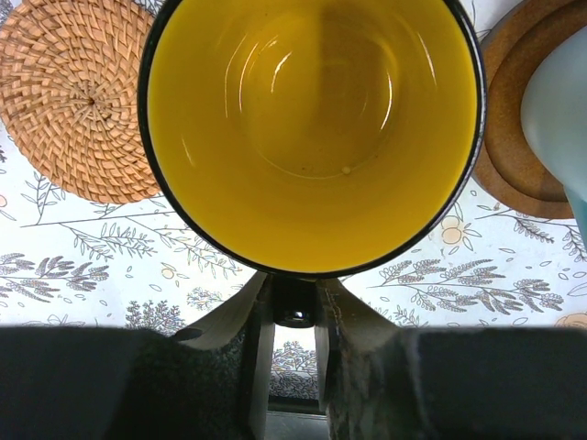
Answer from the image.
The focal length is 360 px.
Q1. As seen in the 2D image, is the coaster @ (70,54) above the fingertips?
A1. Yes.

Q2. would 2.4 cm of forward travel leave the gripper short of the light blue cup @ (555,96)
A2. Yes.

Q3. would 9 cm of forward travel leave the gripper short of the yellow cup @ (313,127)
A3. No.

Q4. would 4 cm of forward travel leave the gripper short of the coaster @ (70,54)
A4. Yes.

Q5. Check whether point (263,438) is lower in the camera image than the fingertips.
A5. Yes.

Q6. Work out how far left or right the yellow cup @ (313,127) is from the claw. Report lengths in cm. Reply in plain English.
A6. Approximately 0.8 cm to the right.

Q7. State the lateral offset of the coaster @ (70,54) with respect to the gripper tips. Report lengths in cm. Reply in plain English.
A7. Something like 11.0 cm to the left.

